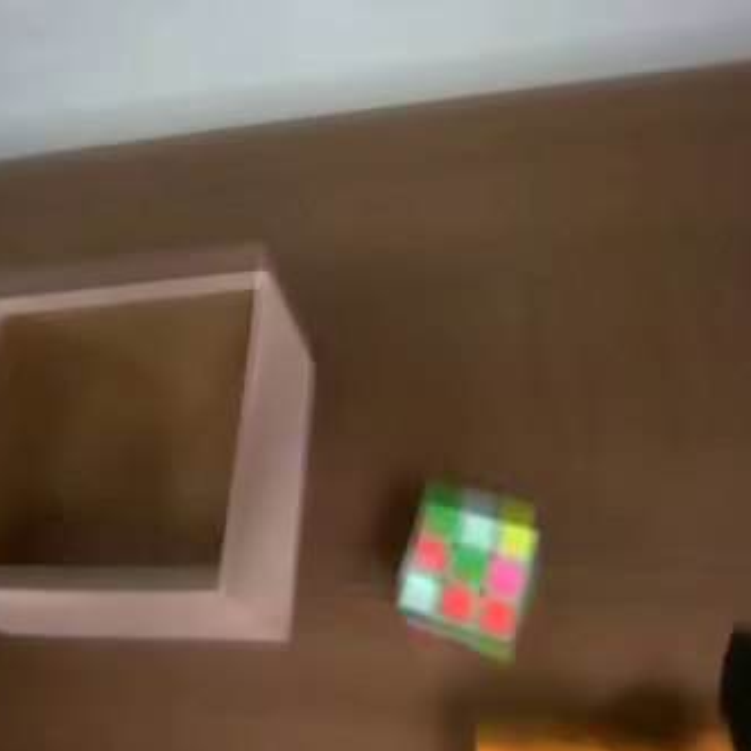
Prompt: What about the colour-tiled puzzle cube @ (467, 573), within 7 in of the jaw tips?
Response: no

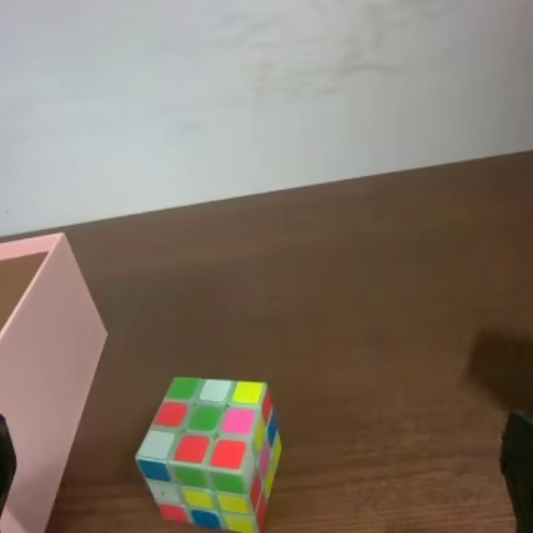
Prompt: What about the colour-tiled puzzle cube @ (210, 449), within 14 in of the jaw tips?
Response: yes

